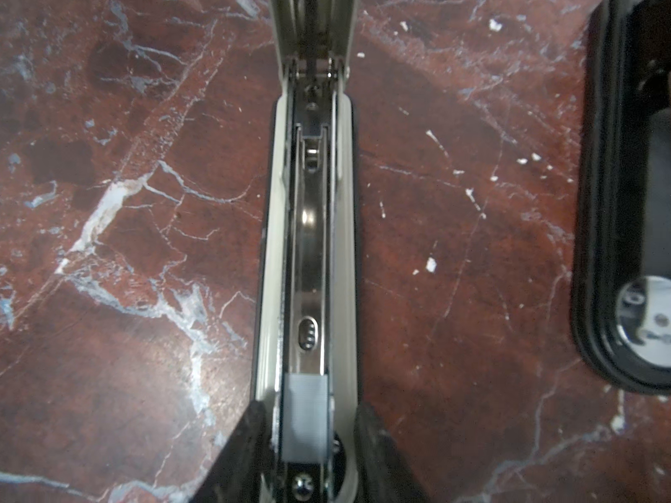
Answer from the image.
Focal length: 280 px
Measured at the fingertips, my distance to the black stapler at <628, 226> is 134 millimeters.
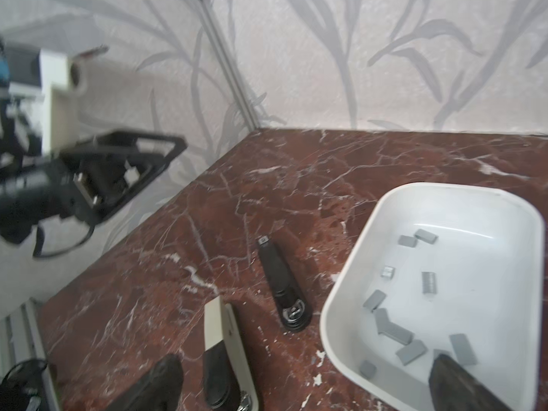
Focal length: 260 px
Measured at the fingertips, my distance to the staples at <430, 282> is 270 millimeters.
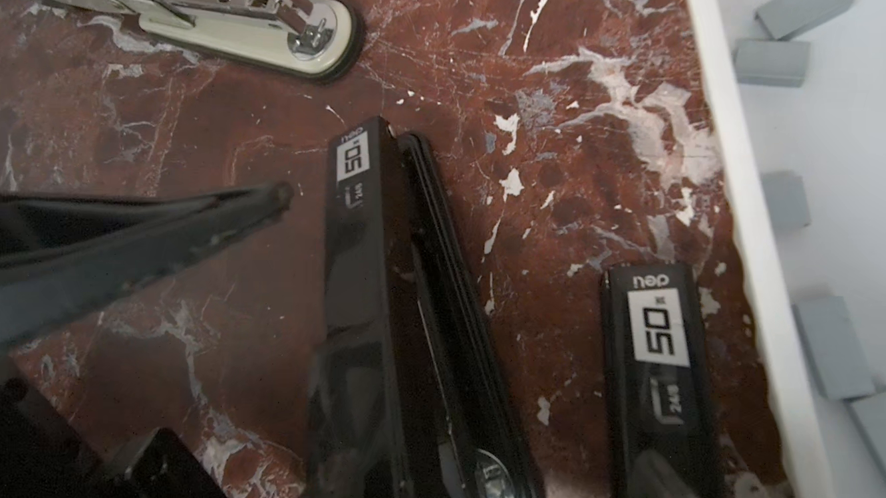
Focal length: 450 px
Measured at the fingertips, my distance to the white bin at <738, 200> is 75 millimeters.
